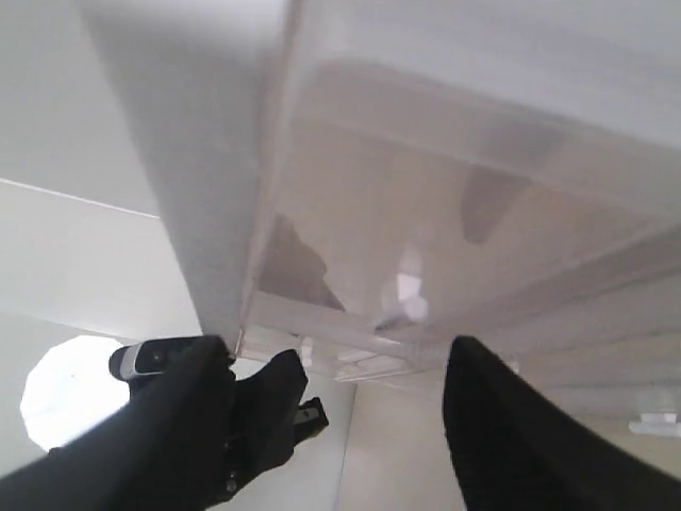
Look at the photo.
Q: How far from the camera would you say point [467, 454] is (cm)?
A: 9.2 cm
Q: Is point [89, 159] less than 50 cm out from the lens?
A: no
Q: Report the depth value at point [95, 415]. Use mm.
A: 828 mm
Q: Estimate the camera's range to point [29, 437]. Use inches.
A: 31.6 in
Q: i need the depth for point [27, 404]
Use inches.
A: 32.3 in
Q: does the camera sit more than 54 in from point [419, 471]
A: no
